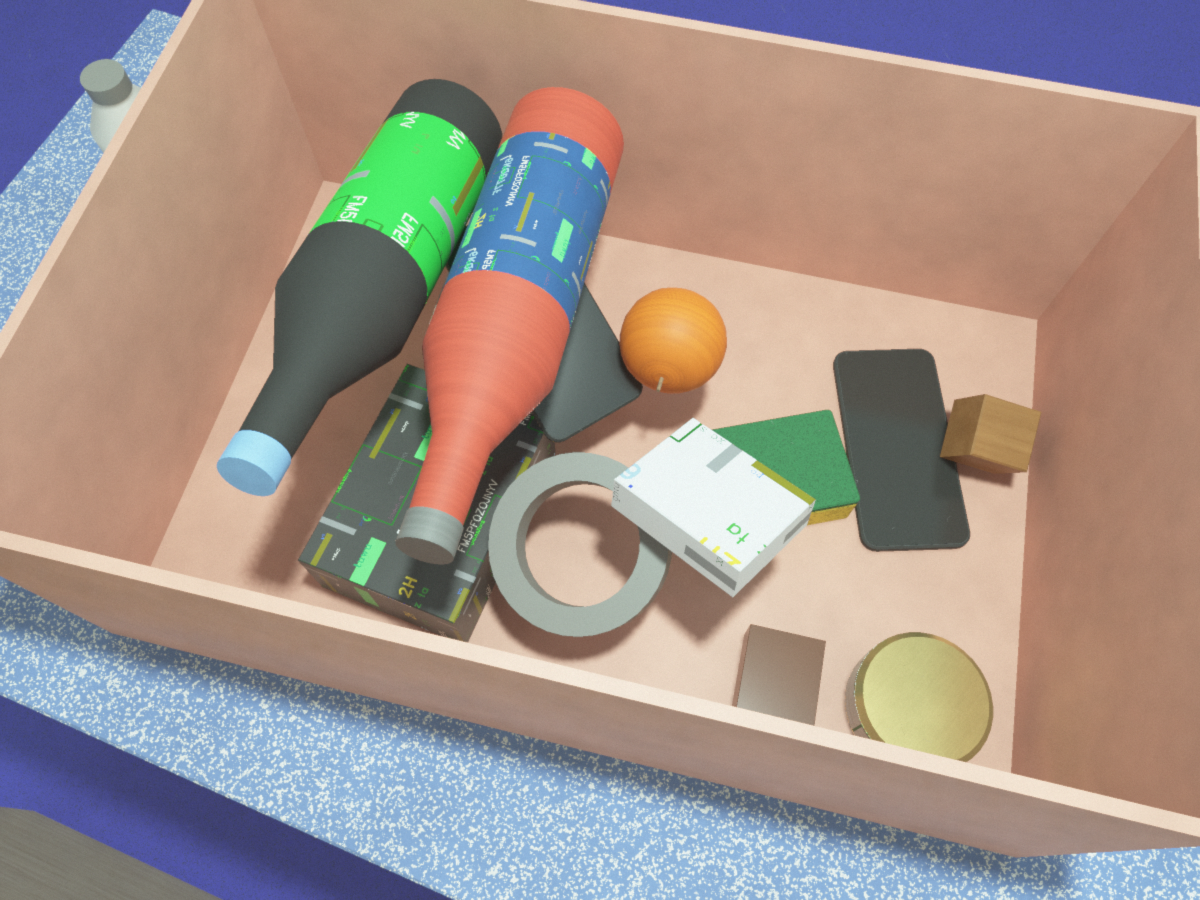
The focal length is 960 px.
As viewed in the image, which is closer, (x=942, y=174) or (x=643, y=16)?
(x=643, y=16)

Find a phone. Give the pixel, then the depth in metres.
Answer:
[899,451], 0.688 metres

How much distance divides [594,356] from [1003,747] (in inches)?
14.35

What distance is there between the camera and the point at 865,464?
0.68 meters

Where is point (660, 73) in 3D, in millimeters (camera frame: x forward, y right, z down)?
(610, 39, -240)

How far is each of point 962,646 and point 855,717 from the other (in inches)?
3.88

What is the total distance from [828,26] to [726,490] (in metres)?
1.44

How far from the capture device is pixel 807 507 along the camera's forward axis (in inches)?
21.11

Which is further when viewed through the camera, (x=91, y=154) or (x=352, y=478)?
(x=91, y=154)

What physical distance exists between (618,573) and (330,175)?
412 mm

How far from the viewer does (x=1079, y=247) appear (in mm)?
661

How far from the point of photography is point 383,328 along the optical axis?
1.686 feet

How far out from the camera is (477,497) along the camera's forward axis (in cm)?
61.5

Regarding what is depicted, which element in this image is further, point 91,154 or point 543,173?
point 91,154

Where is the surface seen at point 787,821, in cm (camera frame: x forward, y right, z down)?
(59.6, 11.7, 23.1)

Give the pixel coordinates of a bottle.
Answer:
(366, 269)

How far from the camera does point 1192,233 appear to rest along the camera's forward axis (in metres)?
0.52

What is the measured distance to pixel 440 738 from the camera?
0.62 metres

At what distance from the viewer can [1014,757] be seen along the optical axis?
1.984 feet
